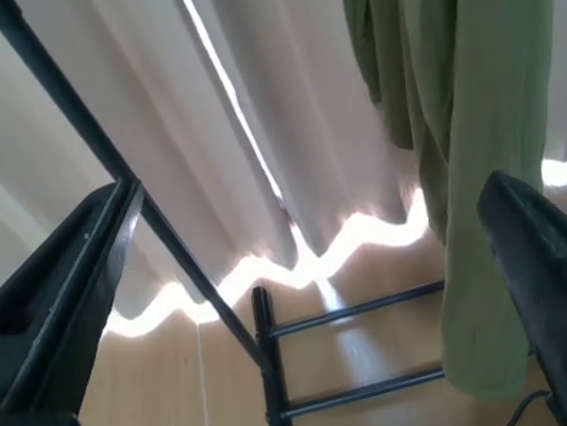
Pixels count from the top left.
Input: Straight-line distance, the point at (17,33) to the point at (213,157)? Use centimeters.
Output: Close to 45.2 cm.
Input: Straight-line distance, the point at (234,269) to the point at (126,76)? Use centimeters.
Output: Close to 48.2 cm.
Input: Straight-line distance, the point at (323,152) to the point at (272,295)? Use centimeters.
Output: Close to 34.1 cm.
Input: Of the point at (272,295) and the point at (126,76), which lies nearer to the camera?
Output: The point at (126,76) is nearer the lens.
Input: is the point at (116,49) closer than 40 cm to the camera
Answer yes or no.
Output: no
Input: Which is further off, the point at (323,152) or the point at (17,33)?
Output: The point at (323,152) is farther.
